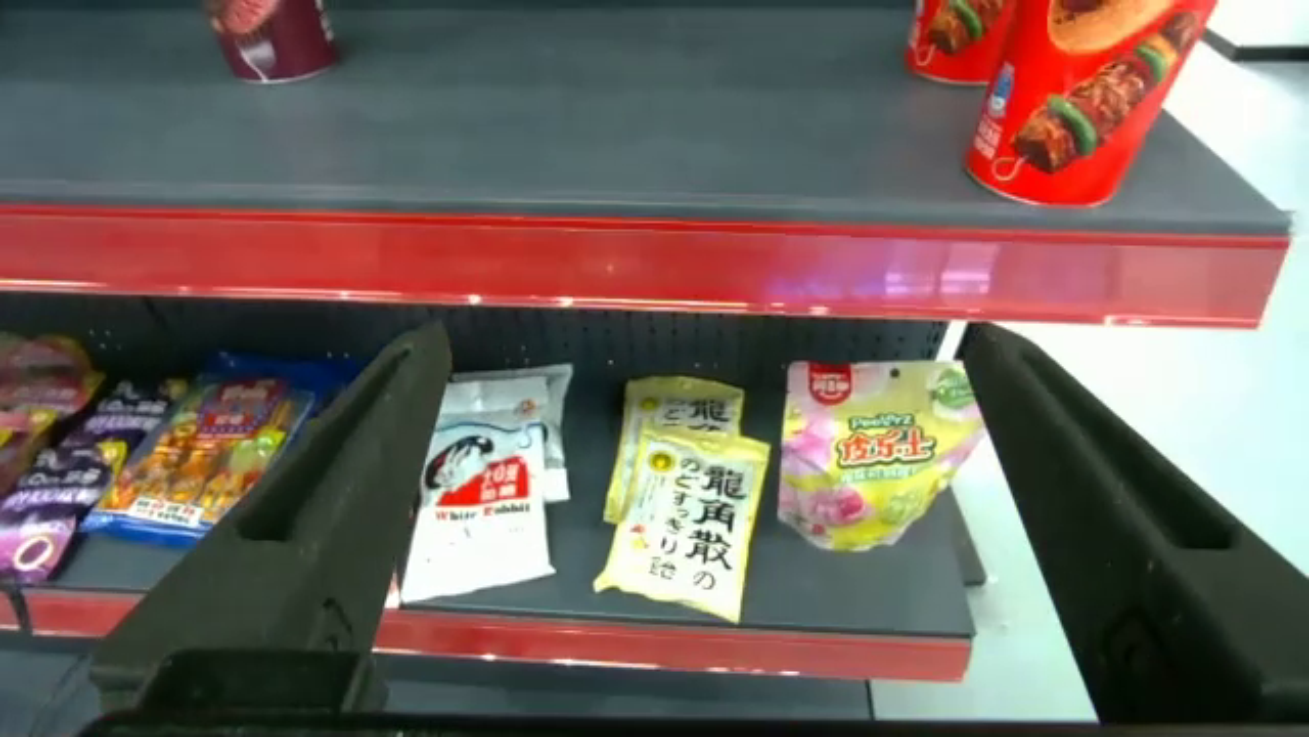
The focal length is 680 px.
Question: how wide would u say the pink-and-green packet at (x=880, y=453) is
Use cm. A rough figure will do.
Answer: Close to 16 cm.

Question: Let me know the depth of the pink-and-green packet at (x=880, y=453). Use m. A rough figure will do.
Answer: It's about 0.57 m away.

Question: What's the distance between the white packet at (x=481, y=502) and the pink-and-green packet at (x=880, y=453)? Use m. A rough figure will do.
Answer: That's roughly 0.37 m.

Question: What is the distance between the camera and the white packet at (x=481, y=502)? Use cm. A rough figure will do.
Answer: About 64 cm from the camera.

